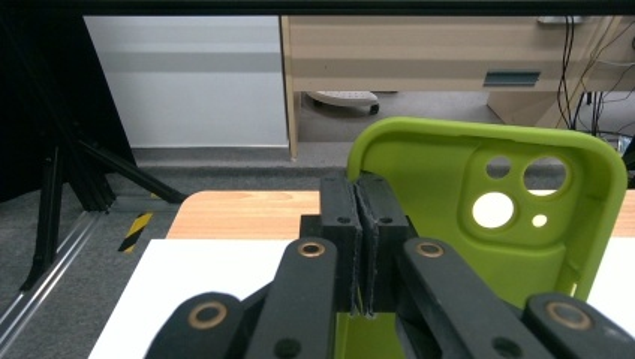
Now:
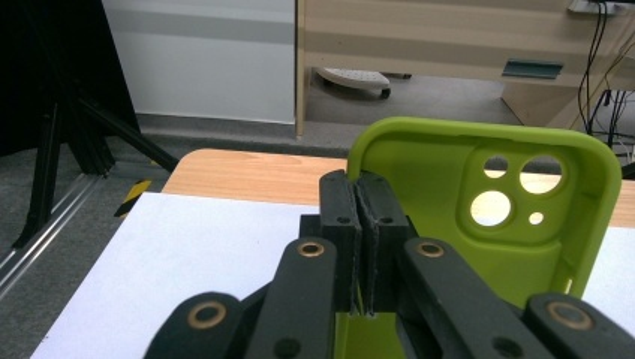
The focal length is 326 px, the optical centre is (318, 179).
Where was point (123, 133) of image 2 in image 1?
[122, 169]
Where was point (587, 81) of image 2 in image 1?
[565, 85]
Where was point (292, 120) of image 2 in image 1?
[286, 143]
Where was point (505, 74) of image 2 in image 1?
[486, 84]
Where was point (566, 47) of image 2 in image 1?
[541, 55]
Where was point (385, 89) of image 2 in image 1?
[374, 104]
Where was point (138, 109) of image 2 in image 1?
[134, 144]
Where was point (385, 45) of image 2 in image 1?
[369, 66]
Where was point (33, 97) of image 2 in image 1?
[34, 142]
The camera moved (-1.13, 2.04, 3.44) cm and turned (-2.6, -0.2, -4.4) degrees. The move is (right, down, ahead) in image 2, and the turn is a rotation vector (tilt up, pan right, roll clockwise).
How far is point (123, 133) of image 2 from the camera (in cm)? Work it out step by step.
In image 1: (122, 169)
Lens distortion: small
With the camera's turn undone = (122, 169) rotated by (2.6, 0.2, 4.4) degrees = (125, 139)
Disparity in y = 139 − 133 = 6 px, too small to triangulate
Depth by eye ≈ 114.6 cm
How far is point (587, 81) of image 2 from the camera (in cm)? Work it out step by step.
In image 1: (565, 85)
Lens distortion: small
With the camera's turn undone = (565, 85) rotated by (2.6, 0.2, 4.4) degrees = (577, 88)
Disparity in x = 577 − 587 = -10 px
Pixels from centre = 577 − 318 = 259 px
Depth = (focal length × move right − pixels from centre × move ahead) ÷ disparity = (326 × (-1.13) − 259 × 3.44) ÷ (-10) = (-368.38 − 890.96) ÷ (-10) = -1259.34 ÷ (-10) = 125.9 cm
